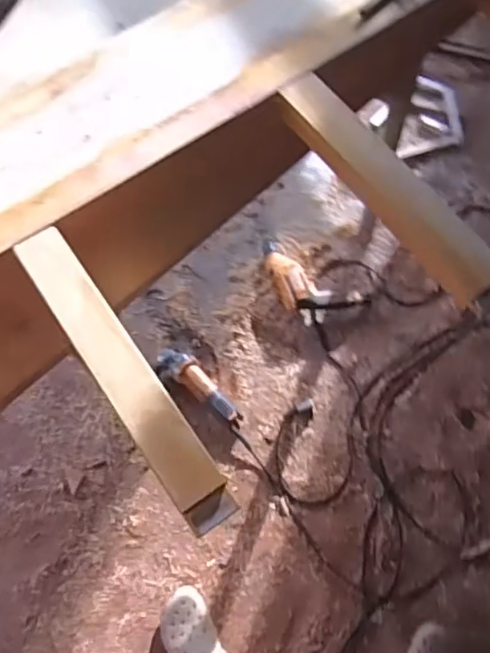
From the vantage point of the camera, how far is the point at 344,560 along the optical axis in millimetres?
1336

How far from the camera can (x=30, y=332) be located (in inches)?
25.79

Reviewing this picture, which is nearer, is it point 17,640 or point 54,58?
point 54,58

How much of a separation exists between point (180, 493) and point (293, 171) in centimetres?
127.0

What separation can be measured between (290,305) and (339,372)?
0.698ft

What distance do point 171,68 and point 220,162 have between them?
0.140m

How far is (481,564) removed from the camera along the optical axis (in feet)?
4.318

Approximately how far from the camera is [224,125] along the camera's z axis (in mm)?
671

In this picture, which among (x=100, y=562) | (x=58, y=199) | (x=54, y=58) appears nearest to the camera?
(x=58, y=199)

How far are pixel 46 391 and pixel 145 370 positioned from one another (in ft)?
3.392

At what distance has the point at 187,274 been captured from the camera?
1.620 meters

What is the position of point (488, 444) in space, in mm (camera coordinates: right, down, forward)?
(588, 284, 1410)

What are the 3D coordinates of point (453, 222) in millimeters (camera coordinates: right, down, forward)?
(211, -106, 593)

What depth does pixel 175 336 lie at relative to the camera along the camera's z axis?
5.112 feet

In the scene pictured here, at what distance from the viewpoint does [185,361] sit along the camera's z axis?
146.5 centimetres

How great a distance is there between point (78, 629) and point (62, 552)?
16.9 cm

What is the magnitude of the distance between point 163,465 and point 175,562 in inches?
36.35

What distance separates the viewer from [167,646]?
1.249 metres

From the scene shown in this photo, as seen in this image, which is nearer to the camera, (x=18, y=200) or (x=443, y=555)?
(x=18, y=200)

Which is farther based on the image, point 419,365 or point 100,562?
point 419,365

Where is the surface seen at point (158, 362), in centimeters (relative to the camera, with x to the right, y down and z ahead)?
(-21.6, 9.0, 146.6)

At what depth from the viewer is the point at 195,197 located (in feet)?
2.238

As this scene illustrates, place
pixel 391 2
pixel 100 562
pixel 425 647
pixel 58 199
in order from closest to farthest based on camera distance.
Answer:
pixel 58 199 → pixel 391 2 → pixel 425 647 → pixel 100 562
